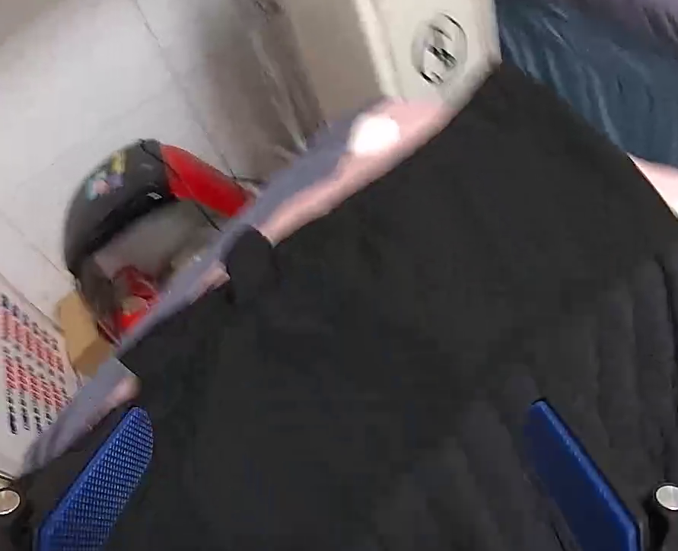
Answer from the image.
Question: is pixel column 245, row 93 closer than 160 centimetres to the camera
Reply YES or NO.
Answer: YES.

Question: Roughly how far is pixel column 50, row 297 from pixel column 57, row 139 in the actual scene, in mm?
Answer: 450 millimetres.

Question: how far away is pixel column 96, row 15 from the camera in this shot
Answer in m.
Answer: 0.812 metres.

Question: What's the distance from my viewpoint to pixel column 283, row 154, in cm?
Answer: 125.2 centimetres.

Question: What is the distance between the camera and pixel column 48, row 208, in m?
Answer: 1.004 metres.

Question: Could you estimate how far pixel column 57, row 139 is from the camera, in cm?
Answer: 92.6 centimetres.

